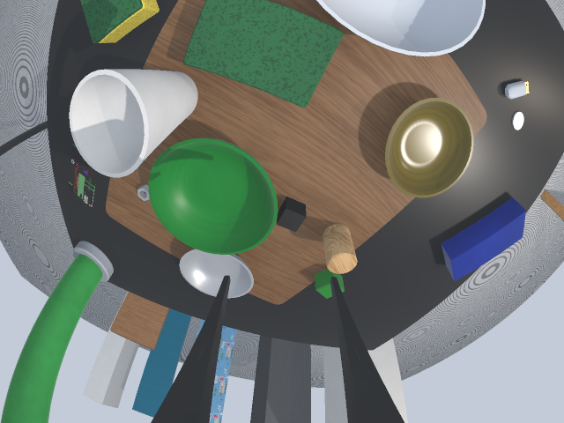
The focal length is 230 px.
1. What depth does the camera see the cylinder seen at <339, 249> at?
Approximately 22.3 centimeters
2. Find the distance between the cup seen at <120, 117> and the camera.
Approximately 14.3 centimeters
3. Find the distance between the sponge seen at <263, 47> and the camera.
Approximately 12.9 centimeters
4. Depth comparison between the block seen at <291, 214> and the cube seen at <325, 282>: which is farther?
The cube
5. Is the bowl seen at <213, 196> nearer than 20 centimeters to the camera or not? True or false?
False
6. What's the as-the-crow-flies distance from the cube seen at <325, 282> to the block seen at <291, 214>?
Approximately 11.5 centimeters
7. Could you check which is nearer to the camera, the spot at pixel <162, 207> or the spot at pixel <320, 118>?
The spot at pixel <320, 118>
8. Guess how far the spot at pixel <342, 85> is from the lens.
Approximately 17.3 centimeters
